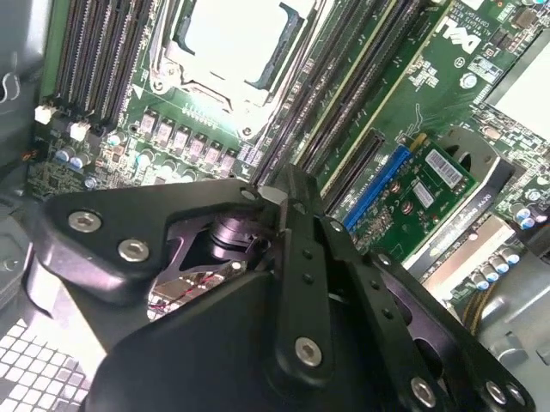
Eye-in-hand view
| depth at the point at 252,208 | 118 millimeters |
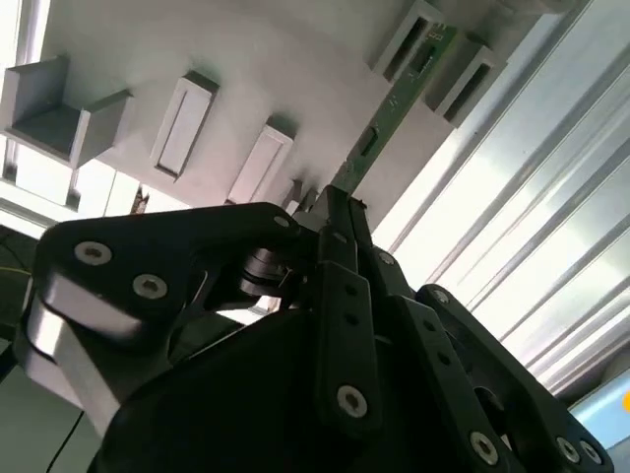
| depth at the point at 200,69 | 200 millimeters |
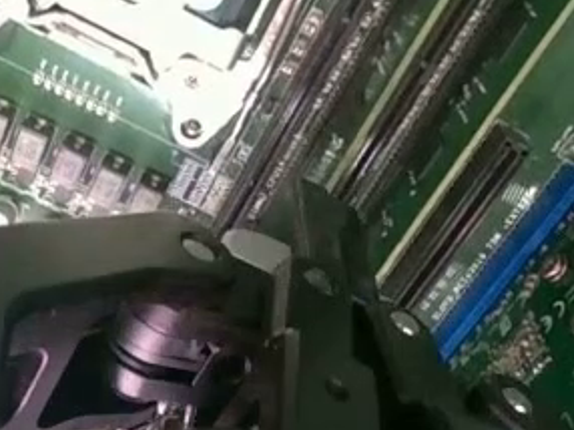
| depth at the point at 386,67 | 186 millimeters |
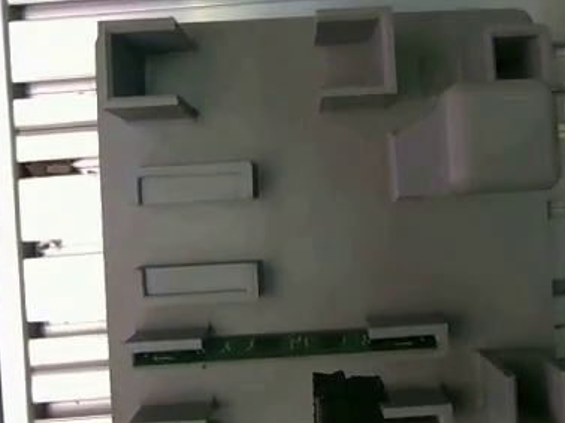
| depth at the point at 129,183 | 278 millimeters |
